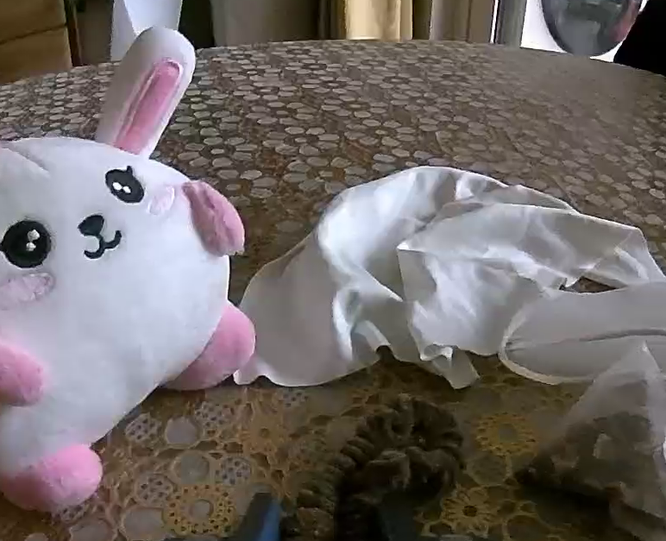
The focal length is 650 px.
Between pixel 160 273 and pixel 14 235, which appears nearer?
pixel 14 235

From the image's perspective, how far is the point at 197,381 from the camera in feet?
0.654

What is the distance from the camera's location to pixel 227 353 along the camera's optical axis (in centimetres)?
20.0

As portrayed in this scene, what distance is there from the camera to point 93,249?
0.491 ft

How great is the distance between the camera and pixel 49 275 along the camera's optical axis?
0.467 feet

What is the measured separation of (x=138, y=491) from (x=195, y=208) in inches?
3.26

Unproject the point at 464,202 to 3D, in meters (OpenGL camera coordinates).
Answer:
(0.058, 0.031, -0.283)

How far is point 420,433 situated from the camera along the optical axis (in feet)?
0.543

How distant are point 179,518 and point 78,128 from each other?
0.304m

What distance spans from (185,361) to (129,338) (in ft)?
0.099

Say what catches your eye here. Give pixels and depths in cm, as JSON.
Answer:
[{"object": "dark brown scrunchie", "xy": [384, 461], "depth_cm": 15.1}]

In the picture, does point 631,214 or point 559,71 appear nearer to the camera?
point 631,214

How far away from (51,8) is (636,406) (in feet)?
4.951

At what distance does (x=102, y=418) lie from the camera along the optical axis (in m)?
0.160

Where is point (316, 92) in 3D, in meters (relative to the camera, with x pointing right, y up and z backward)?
(-0.011, 0.124, -0.437)

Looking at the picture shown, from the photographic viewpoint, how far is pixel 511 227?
27.1 cm

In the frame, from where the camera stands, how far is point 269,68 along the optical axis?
482mm

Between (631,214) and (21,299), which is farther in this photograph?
(631,214)
